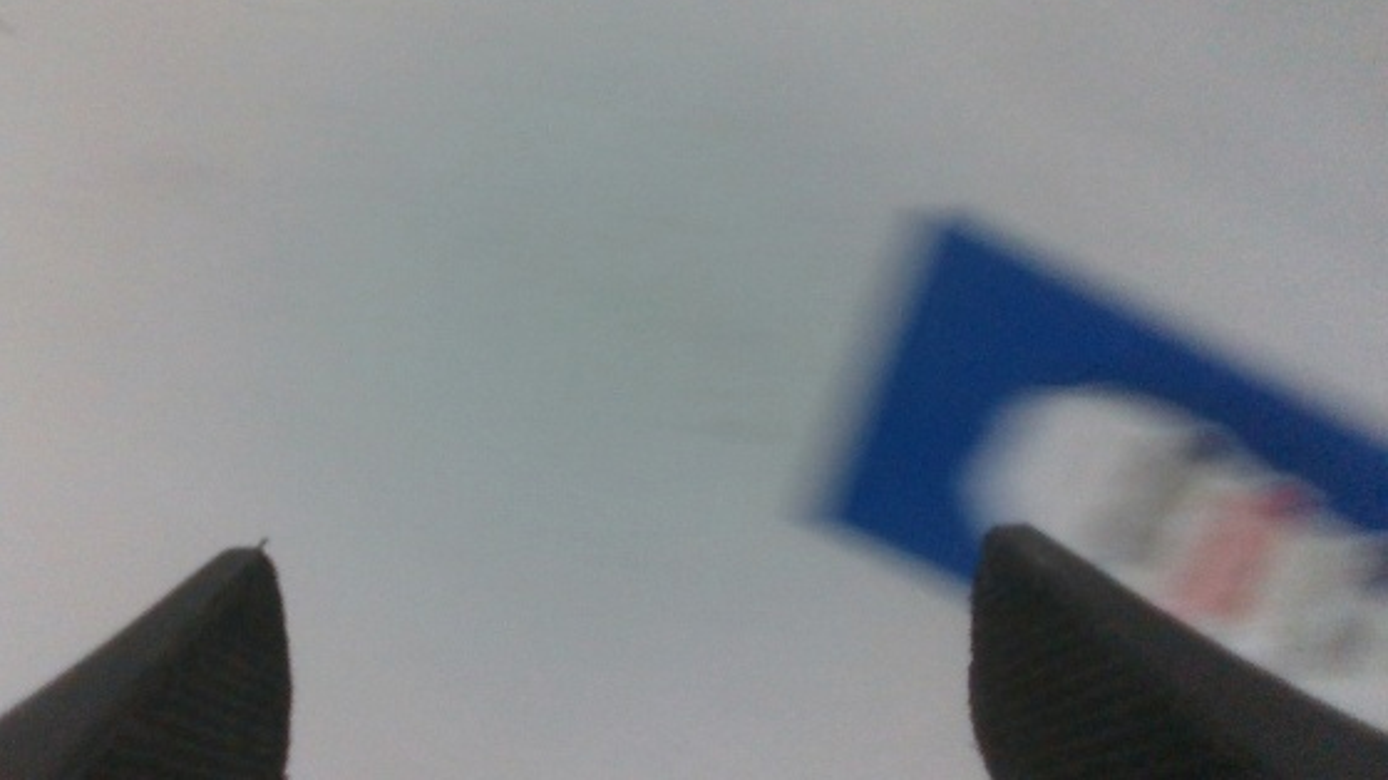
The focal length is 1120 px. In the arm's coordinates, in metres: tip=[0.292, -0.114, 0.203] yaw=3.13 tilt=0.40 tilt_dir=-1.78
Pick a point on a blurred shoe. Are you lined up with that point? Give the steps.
Blurred shoe: at (1190, 507)
Where the gripper would land: (564, 452)
Error right in the picture: about 0.171 m
Error up in the picture: about -0.023 m
Picture right, in the arm's axes = (cos(yaw), sin(yaw)) = (cos(3.13), sin(3.13)) = (-1.000, 0.012)
Picture up, in the arm's axes = (-sin(yaw), cos(yaw)) = (-0.012, -1.000)
Move = error right * picture right + error up * picture up = 0.171 * (-1.000, 0.012) + (-0.023) * (-0.012, -1.000) = (-0.171, 0.025) m
Target = tip + move = (0.292, -0.114) + (-0.171, 0.025) = (0.121, -0.089) m
Length of the move = sqrt((-0.171)^2 + 0.025^2) = 0.173 m
Lined up (within 0.02 m)? 0.173 >= 0.02, so no
